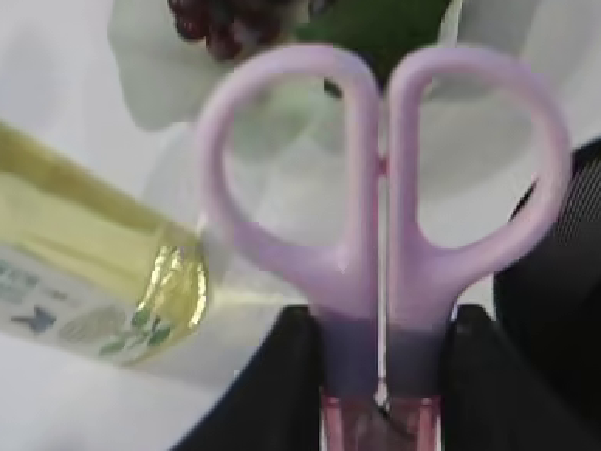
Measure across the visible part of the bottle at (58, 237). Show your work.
Real size ~ 6.8 cm
Opposite edges: (18, 335), (86, 172)
Apparent size = sqrt((86 - 18)**2 + (335 - 172)**2) = 177 px
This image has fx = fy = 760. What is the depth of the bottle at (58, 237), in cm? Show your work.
Distance from the camera = focal length * real size / apparent size = 760 * 6.8 / 177 = 29.2 cm
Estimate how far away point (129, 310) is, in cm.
32.4
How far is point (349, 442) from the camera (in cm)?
12.1
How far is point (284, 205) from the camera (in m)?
0.373
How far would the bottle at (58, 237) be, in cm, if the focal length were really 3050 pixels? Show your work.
Distance from the camera = focal length * real size / apparent size = 3050 * 6.8 / 177 = 117.2 cm
